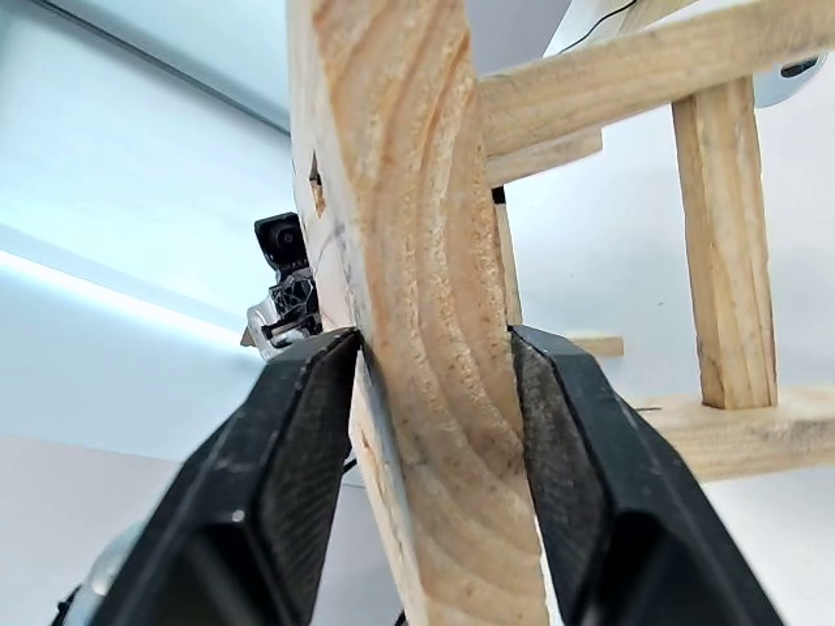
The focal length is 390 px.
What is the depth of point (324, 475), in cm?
7.5
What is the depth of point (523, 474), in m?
0.090
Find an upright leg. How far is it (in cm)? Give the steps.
Position in the image: (724, 249)
Edges: (711, 88), (742, 408)
Size in the image = √((742 − 711)² + (408 − 88)²) = 321 px
True size ≈ 9.0 cm
Depth = focal length × true size ÷ size in the image = 390 × 9.0 ÷ 321 = 10.9 cm
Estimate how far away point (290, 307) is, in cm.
32.5
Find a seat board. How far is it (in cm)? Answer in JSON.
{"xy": [393, 196], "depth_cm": 8.1}
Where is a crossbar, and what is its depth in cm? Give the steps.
Position in the image: (626, 78)
Edges: (646, 30), (668, 102)
Size in the image = √((668 − 646)² + (102 − 30)²) = 75 px
True size ≈ 1.8 cm
Depth = focal length × true size ÷ size in the image = 390 × 1.8 ÷ 75 = 9.4 cm
